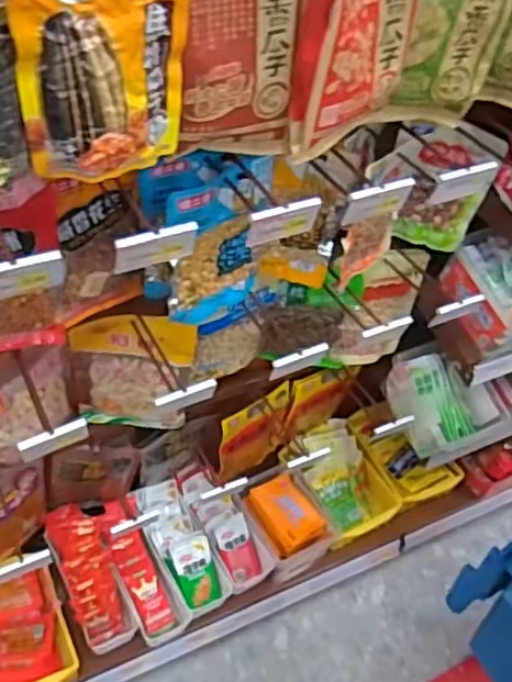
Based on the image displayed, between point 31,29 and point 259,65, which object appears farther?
point 259,65

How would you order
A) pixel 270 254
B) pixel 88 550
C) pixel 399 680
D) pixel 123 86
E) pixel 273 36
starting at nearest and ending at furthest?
pixel 123 86 < pixel 273 36 < pixel 270 254 < pixel 88 550 < pixel 399 680

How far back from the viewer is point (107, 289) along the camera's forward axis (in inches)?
36.00

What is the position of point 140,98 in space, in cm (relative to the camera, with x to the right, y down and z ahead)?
(-10.0, -20.8, 58.3)

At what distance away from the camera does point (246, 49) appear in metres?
0.619

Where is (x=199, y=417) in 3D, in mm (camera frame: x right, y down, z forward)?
(-103, 138, 1215)

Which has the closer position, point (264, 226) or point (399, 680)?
point (264, 226)

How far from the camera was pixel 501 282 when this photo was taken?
3.639 feet

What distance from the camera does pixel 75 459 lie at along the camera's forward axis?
1.169m

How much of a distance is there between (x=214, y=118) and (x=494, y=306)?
0.606 metres

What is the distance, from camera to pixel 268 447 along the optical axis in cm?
142.8

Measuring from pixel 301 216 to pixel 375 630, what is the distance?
3.860ft

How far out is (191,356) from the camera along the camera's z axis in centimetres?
102.6

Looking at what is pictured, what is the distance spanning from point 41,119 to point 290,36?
0.237 metres

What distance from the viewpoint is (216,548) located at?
1.331 meters

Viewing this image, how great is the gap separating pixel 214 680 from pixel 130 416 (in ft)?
2.124

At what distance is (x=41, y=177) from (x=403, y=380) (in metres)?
0.886

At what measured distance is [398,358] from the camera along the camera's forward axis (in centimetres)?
130.5

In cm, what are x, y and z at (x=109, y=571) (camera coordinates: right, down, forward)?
(-27.3, 42.8, 123.9)

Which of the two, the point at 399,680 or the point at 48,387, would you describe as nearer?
the point at 48,387

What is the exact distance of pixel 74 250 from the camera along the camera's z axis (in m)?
0.828

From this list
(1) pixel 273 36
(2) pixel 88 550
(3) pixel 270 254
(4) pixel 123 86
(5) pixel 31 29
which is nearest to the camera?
(5) pixel 31 29

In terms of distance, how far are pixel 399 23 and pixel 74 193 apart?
0.387 m
